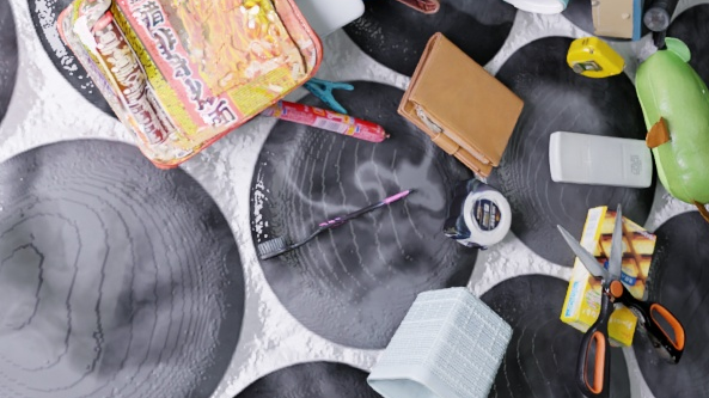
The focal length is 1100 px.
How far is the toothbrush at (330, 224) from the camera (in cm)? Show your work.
Edges: (255, 251), (410, 193)
True span across the view ≈ 16.1 cm
Apparent span = √((410 − 255)² + (251 − 193)²) = 165 px
Distance = focal length × true span / apparent span = 1100 × 16.1 / 165 = 107.3 cm
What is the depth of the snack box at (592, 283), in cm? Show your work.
Edges: (611, 208), (579, 331)
True span across the view ≈ 14.7 cm
Apparent span = √((611 − 579)² + (331 − 208)²) = 127 px
Distance = focal length × true span / apparent span = 1100 × 14.7 / 127 = 127.3 cm
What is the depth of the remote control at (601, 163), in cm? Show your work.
Edges: (548, 156), (652, 163)
True span across the view ≈ 12.3 cm
Apparent span = √((652 − 548)² + (163 − 156)²) = 104 px
Distance = focal length × true span / apparent span = 1100 × 12.3 / 104 = 130.1 cm
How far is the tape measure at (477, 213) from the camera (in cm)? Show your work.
Edges: (477, 178), (477, 248)
True span across the view ≈ 7.4 cm
Apparent span = 248 − 178 = 70 px
Distance = focal length × true span / apparent span = 1100 × 7.4 / 70 = 116.3 cm
